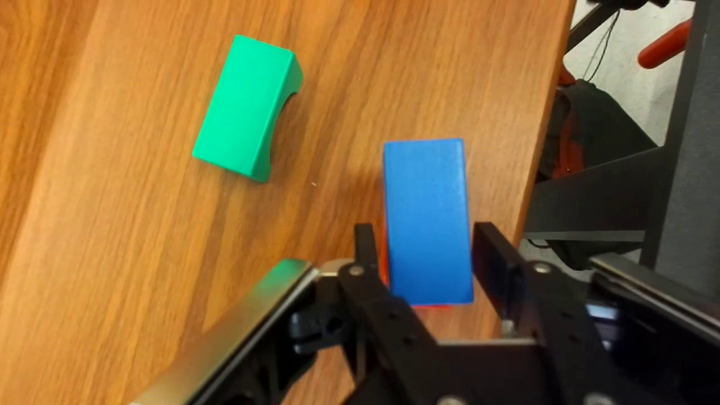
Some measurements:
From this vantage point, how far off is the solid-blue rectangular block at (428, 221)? The depth is 15.3 centimetres.
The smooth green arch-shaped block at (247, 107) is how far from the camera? 18.9 centimetres from the camera.
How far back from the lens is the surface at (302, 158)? I'd estimate 21.5 centimetres.
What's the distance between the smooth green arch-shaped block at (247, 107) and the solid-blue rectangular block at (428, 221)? Just about 9.9 centimetres.
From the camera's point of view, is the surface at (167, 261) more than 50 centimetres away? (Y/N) N
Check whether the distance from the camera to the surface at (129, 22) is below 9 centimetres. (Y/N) N
